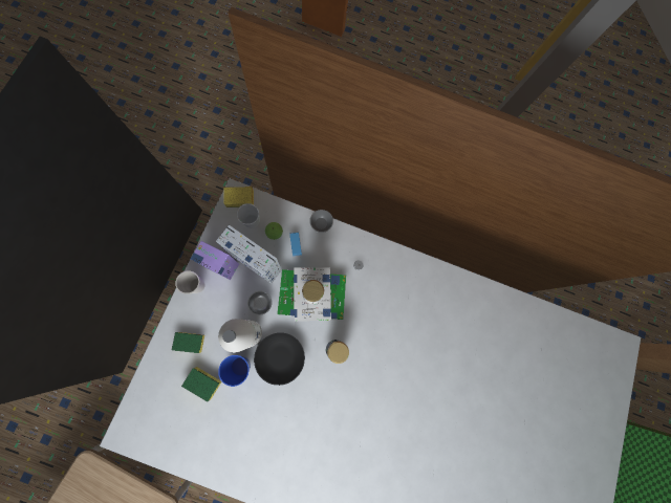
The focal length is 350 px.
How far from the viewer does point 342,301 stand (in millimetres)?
1184

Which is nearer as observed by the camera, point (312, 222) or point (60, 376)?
point (312, 222)

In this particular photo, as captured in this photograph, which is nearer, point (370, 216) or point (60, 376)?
point (60, 376)

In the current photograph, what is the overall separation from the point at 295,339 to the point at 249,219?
44.7 cm

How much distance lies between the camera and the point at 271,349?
115.9 centimetres

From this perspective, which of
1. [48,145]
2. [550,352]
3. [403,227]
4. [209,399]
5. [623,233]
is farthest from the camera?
[403,227]

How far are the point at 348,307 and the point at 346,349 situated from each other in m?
0.181

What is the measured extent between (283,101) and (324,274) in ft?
1.917

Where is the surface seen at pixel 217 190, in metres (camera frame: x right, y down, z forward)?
(-0.701, -0.365, 2.083)

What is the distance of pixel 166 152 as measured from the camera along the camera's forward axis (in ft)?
6.908

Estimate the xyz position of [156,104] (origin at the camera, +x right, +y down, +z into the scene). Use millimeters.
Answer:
(-1104, -910, 2164)

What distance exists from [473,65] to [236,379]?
2.480 metres

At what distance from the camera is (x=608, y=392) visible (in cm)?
122.4

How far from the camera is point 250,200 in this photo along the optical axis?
48.11 inches

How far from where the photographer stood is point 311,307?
114.7cm

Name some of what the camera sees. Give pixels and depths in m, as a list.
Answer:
- bowl (259, 303): 1.186 m
- bottle (239, 334): 0.899 m
- cup (234, 370): 1.137 m

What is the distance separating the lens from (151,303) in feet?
6.110

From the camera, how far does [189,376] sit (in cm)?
108.9
